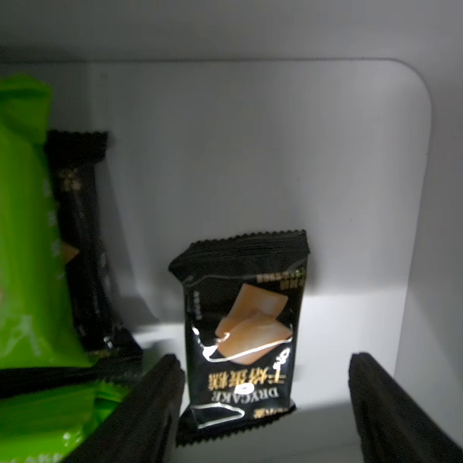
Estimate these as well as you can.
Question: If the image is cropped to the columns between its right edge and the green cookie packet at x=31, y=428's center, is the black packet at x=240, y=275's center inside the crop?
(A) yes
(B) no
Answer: (A)

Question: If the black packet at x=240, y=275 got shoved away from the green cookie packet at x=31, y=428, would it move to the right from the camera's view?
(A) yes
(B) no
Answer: (A)

